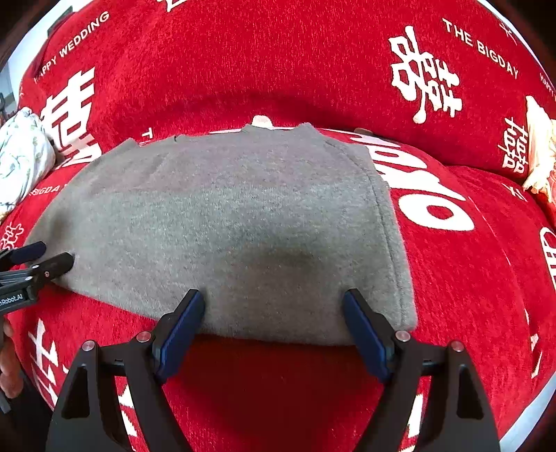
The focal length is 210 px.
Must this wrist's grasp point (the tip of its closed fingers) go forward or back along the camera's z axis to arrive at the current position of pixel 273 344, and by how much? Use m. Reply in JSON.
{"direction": "back", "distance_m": 0.023}

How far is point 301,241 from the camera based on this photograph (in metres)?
0.137

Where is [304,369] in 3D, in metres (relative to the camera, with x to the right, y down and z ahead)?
(0.017, 0.070, 0.097)

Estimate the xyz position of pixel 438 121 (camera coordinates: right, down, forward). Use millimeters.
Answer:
(314, -220, 266)

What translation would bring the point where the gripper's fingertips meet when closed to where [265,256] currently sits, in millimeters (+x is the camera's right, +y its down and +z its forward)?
(-6, -25, 5)

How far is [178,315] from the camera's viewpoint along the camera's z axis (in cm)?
8.6

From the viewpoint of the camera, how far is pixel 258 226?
0.142m

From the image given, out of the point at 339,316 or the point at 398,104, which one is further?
the point at 398,104

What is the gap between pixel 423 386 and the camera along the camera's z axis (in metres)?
0.083

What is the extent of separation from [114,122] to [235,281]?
477 millimetres

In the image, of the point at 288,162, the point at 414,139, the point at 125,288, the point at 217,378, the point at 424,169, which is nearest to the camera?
the point at 217,378

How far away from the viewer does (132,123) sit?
0.339m

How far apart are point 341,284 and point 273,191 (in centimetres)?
8.0

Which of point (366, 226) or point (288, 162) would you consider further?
point (288, 162)

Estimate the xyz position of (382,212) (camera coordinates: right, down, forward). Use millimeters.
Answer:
(77, -17, 136)

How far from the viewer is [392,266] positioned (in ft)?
0.381

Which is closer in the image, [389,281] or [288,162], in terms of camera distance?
[389,281]

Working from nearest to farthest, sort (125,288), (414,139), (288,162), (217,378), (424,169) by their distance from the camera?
(217,378) < (125,288) < (288,162) < (424,169) < (414,139)

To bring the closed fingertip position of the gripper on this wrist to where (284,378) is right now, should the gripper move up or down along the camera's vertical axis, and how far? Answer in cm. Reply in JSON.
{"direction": "down", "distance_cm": 3.7}

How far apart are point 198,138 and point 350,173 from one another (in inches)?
10.02

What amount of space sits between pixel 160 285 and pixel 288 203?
0.343 feet

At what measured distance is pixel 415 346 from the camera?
2.44 inches

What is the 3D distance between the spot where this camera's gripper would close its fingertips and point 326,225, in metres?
0.057

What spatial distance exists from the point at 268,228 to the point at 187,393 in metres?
0.115

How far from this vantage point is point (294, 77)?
26.1 cm

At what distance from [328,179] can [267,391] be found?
0.492ft

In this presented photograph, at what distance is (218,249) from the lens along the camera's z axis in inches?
5.39
